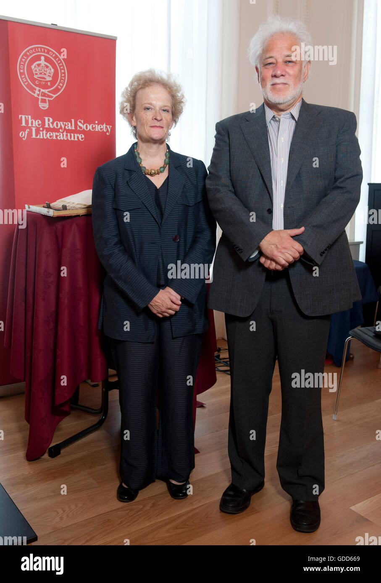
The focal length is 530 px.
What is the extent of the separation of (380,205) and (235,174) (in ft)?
10.5

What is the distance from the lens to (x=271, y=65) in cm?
180

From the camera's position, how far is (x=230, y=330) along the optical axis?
77.7 inches

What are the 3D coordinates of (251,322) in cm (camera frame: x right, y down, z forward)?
(22, 11, 192)

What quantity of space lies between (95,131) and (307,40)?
1.62 m

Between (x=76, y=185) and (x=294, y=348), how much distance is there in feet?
5.99

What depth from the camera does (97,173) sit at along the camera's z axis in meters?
2.05

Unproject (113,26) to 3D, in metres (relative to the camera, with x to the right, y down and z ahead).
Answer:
(-0.51, -1.75, 3.47)

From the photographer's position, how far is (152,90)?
1989 mm

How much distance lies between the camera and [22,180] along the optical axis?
2959 millimetres

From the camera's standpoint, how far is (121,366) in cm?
208

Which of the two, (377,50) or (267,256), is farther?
(377,50)

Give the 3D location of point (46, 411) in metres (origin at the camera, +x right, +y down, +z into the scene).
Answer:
(-0.66, 0.55, 2.40)

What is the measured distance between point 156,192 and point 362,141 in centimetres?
376

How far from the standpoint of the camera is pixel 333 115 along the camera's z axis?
1.82 meters

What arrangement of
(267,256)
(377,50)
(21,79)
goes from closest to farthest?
(267,256), (21,79), (377,50)

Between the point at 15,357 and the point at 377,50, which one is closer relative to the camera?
the point at 15,357

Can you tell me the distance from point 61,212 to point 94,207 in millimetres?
323

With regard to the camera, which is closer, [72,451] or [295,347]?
[295,347]

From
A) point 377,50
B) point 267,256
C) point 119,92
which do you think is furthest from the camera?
point 377,50

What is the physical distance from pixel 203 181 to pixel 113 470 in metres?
1.35

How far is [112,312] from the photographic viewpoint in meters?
2.07

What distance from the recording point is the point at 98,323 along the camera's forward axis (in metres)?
2.20
